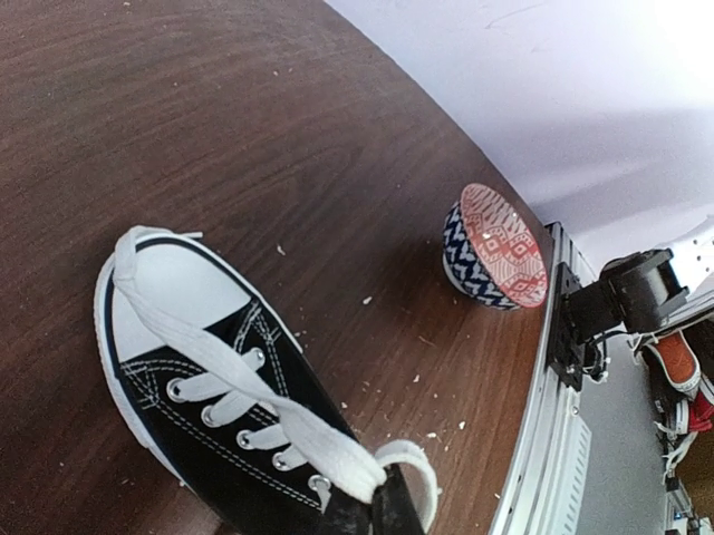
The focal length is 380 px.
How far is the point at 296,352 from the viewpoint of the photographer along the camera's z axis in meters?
0.179

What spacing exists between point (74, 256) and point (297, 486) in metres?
0.157

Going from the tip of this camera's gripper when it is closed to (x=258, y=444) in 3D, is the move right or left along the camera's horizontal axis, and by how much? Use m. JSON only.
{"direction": "left", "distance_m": 0.044}

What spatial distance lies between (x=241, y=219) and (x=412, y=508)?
0.202 meters

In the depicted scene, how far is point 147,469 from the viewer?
0.445ft

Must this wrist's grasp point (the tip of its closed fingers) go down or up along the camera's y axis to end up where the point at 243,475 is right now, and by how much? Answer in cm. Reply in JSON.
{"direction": "down", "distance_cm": 2.5}

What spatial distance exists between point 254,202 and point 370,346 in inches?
4.81

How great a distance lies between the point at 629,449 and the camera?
1.369ft

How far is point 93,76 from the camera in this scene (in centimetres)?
19.5

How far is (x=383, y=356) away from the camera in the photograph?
24.5 centimetres

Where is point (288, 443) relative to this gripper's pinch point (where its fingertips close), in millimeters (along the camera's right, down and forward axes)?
(-32, 11, 42)

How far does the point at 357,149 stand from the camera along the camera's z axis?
1.085ft

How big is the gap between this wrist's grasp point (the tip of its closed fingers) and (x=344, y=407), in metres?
0.121

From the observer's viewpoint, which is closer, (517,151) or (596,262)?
(517,151)

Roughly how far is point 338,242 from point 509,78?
416 mm

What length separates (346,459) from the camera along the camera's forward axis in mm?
80

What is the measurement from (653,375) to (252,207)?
0.761 meters

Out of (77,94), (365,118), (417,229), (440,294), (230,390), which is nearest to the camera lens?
(230,390)

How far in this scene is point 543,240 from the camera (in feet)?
1.674

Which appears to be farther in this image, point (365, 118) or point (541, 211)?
point (541, 211)

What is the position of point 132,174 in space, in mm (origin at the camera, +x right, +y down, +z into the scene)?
(-141, -63, 191)

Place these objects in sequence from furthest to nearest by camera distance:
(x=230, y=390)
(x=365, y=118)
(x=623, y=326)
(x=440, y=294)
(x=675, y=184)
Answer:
1. (x=623, y=326)
2. (x=675, y=184)
3. (x=365, y=118)
4. (x=440, y=294)
5. (x=230, y=390)

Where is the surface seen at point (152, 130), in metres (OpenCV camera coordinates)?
(-0.143, -0.099, 0.211)

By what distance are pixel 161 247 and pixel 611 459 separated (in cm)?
52.3

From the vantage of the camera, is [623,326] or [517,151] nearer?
[517,151]

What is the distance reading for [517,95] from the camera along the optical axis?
48.7 centimetres

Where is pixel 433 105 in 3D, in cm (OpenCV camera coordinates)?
(9.4, -24.5, 48.7)
